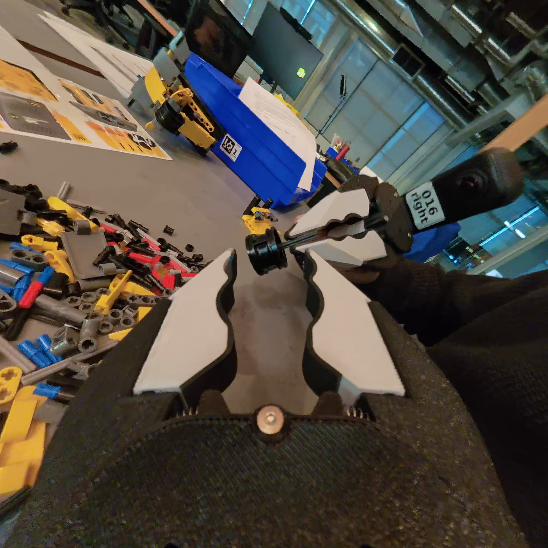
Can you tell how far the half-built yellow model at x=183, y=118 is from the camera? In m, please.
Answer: Approx. 0.306 m.
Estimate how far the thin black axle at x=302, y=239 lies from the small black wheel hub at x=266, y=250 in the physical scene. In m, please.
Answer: Approx. 0.033 m.
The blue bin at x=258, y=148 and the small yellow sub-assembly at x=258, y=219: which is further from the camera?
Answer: The blue bin.
